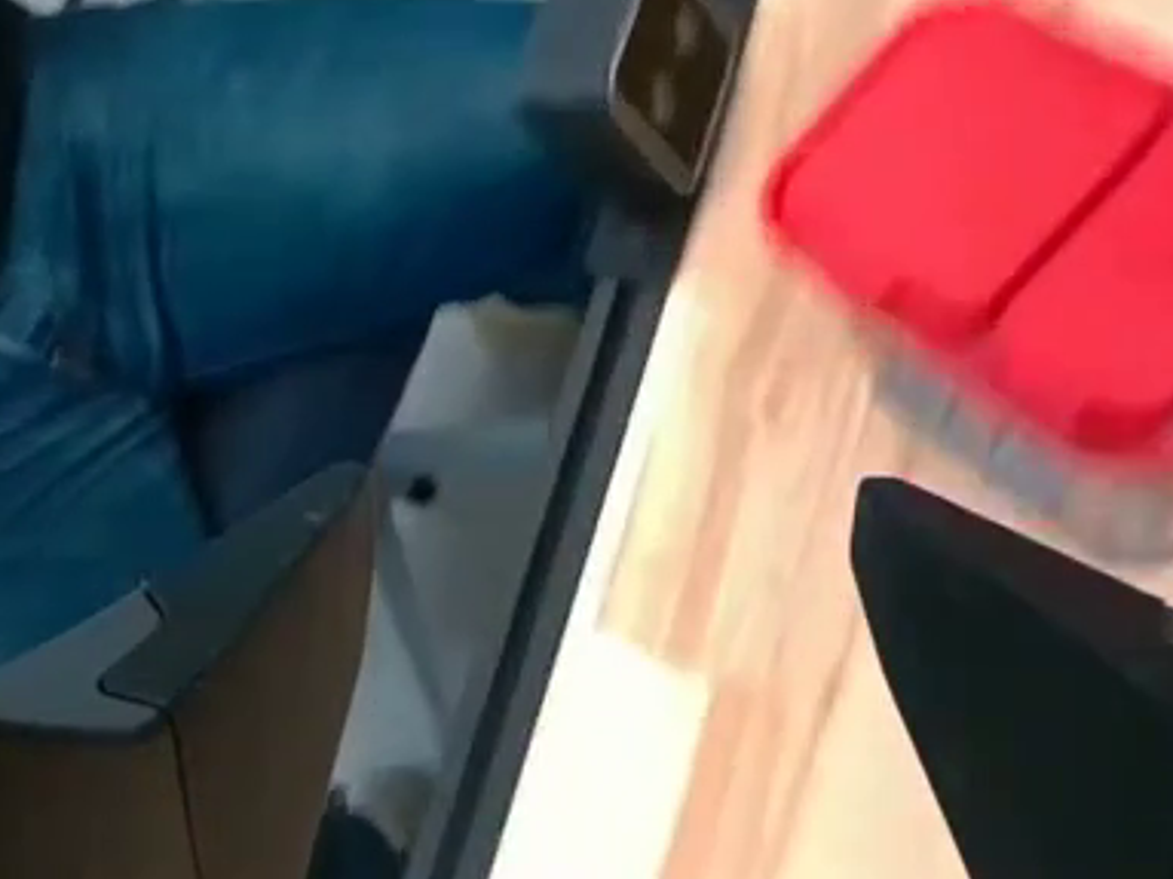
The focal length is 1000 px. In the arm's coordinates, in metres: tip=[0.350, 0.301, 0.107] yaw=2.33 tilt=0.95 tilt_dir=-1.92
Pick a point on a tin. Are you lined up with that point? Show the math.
Tin: at (1076, 246)
Spot straight below the gripper: (871, 648)
Error right in the picture ≈ 0.049 m
Error up in the picture ≈ 0.032 m
Picture right, in the arm's axes = (cos(yaw), sin(yaw)) = (cos(2.33), sin(2.33)) = (-0.688, 0.725)
Picture up, in the arm's axes = (-sin(yaw), cos(yaw)) = (-0.725, -0.688)
Move = error right × picture right + error up × picture up = 0.049 × (-0.688, 0.725) + 0.032 × (-0.725, -0.688) = (-0.057, 0.014) m
Goal = tip + move = (0.350, 0.301) + (-0.057, 0.014) = (0.293, 0.315) m
Distance to move = √((-0.057)² + 0.014²) = 0.059 m
Lined up (within 0.02 m)? 0.059 ≥ 0.02, so no
